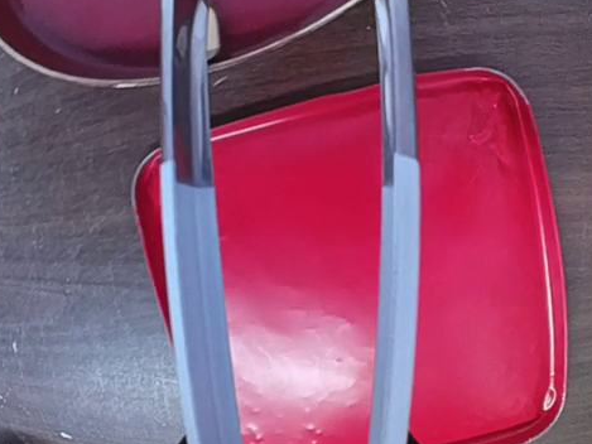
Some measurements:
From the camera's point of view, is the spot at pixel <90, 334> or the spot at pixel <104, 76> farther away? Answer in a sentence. Checking the spot at pixel <104, 76> against the spot at pixel <90, 334>, the farther from the camera turns out to be the spot at pixel <90, 334>.
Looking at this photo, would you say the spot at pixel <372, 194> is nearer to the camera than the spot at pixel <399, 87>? no
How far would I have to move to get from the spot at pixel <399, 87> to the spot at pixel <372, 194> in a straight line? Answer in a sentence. The vector from the spot at pixel <399, 87> to the spot at pixel <372, 194> has a length of 124 millimetres.
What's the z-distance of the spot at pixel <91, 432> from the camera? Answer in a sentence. The image puts the spot at pixel <91, 432> at a depth of 230 millimetres.
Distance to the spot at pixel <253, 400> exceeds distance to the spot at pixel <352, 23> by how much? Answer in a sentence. The camera's distance to the spot at pixel <253, 400> is greater than its distance to the spot at pixel <352, 23> by 29 millimetres.
